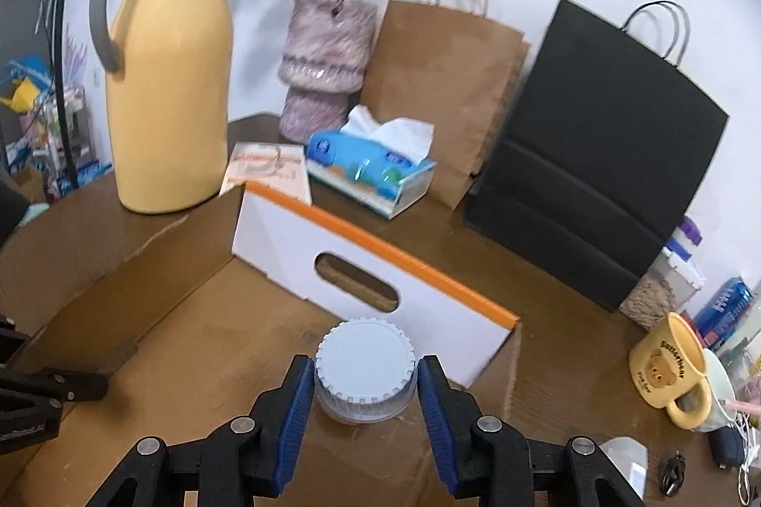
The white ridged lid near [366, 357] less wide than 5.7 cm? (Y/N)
Y.

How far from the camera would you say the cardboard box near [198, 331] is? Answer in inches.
8.2

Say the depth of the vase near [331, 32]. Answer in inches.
13.1

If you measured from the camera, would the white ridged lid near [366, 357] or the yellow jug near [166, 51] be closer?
white ridged lid

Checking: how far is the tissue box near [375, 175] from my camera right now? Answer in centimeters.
33.9

